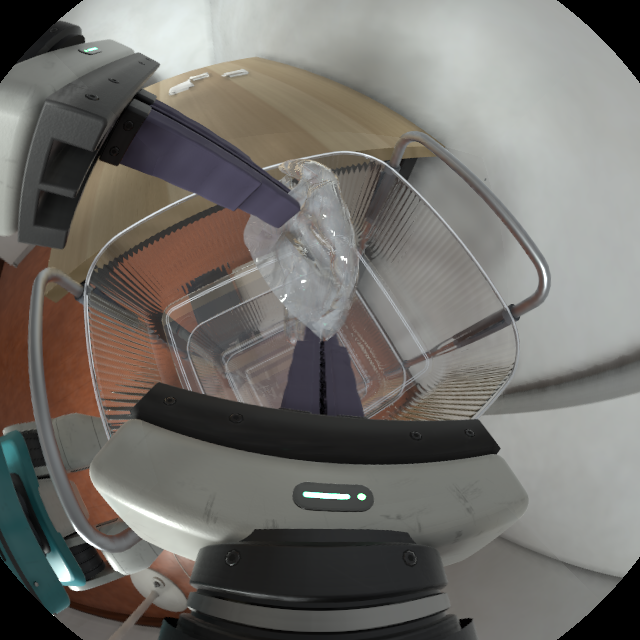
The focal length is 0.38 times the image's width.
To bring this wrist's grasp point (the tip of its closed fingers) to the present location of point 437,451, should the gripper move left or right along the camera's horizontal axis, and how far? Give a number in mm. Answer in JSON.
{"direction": "right", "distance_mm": 38}

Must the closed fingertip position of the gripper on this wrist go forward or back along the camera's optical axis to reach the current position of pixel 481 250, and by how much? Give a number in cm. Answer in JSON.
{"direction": "forward", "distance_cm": 16.1}

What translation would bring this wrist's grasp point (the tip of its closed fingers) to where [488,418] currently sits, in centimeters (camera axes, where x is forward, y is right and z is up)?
(20.2, 37.5, -20.5)

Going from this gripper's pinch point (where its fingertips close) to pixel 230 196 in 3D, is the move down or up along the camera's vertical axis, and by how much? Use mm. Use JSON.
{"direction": "up", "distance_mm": 82}

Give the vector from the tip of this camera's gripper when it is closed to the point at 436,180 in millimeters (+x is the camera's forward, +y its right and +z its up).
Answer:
(172, 230, 289)

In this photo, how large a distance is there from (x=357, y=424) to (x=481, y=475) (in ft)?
0.15

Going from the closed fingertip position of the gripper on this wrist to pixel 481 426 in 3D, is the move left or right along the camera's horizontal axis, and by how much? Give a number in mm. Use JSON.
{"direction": "right", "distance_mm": 65}

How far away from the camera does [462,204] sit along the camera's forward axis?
35.7cm

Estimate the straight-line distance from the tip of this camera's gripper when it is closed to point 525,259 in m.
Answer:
0.37

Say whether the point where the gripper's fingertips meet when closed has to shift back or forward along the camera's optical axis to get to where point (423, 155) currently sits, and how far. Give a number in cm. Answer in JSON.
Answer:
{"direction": "forward", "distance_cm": 11.1}

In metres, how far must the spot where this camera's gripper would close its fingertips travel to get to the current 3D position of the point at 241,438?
0.15

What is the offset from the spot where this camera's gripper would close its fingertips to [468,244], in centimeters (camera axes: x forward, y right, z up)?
(18.3, 29.1, 16.1)

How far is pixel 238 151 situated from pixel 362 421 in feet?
0.50

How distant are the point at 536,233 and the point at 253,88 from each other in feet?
2.12

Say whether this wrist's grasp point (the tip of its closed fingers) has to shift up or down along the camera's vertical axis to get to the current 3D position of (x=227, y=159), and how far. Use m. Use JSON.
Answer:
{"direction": "up", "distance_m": 0.093}

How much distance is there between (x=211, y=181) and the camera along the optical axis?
0.10 metres

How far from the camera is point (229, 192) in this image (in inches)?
4.37

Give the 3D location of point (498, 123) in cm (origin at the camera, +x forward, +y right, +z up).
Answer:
(20.1, 26.9, 29.7)

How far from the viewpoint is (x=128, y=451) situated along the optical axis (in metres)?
0.04

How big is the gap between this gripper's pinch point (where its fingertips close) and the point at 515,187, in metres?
0.38
